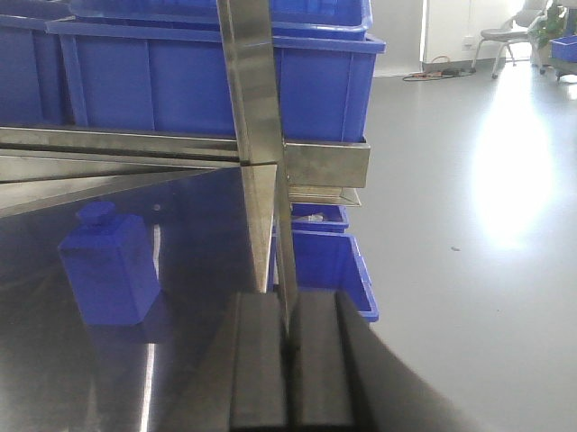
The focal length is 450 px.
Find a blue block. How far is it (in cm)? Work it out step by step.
Position in the image: (106, 254)
Edge pixels: (92, 202), (125, 324)
Size in the image = √((125 − 92)² + (324 − 202)²) = 126 px
True size ≈ 9.1 cm
Distance from the camera = focal length × true size ÷ size in the image = 450 × 9.1 ÷ 126 = 32.5 cm
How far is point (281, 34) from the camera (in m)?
0.64
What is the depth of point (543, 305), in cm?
149.3
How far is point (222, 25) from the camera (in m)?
0.57
